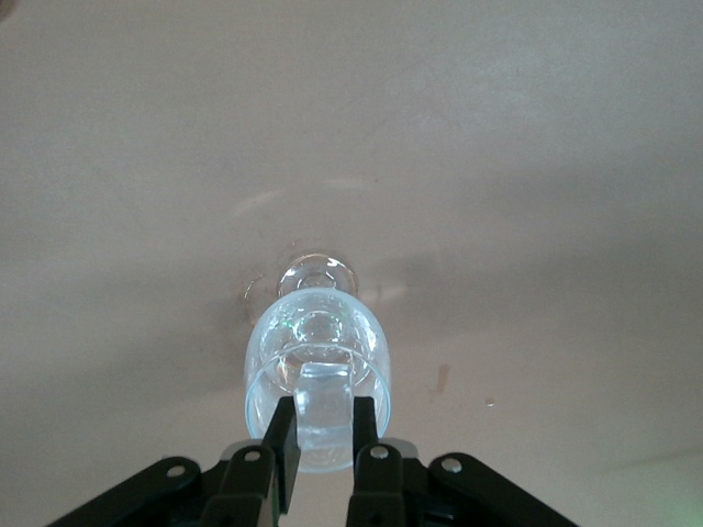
[INFO] farther one between the surface at (47, 373) and the surface at (436, 508): The surface at (47, 373)
[INFO] closest between the surface at (587, 264) and the surface at (264, 41): The surface at (264, 41)
[INFO] point-to-point distance the surface at (264, 41)–the surface at (587, 264): 0.338 meters
[INFO] depth at the surface at (515, 362): 0.403 meters
[INFO] depth reading for the surface at (152, 501): 0.098 meters
[INFO] straight-line distance the surface at (152, 501) to the surface at (47, 373): 0.353 meters
[INFO] depth reading for the surface at (648, 222): 0.384 meters
